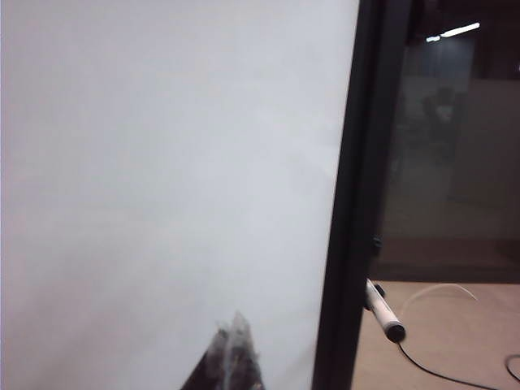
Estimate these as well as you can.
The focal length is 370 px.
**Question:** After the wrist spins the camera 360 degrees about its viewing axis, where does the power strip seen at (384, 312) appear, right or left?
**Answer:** Right

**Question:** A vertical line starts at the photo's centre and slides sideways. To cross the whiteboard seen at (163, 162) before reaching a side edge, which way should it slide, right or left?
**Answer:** Left

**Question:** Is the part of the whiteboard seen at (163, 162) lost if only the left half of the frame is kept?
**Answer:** No

